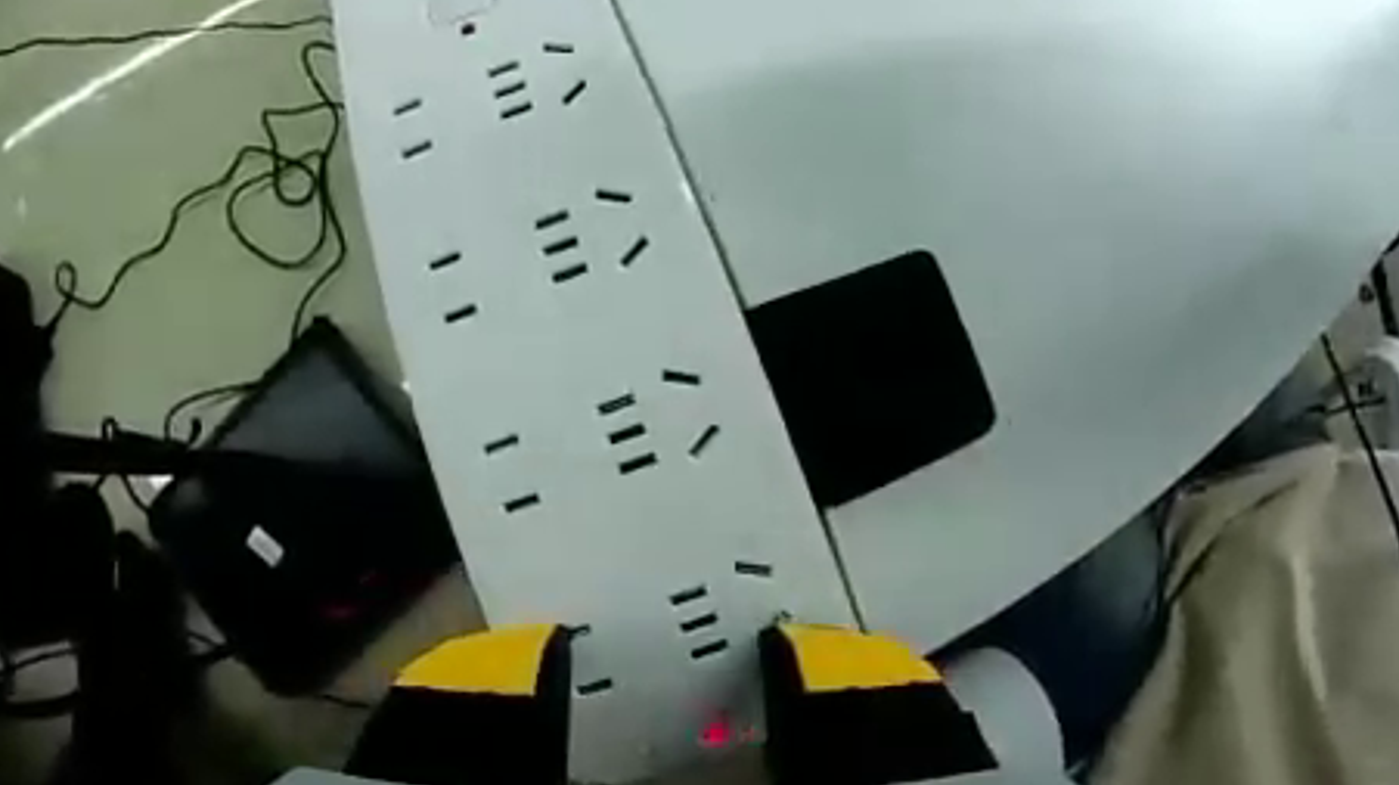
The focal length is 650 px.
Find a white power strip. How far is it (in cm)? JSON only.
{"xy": [606, 448], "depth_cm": 13.0}
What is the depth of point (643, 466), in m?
0.13
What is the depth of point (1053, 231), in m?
0.16
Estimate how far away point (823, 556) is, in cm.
12.6
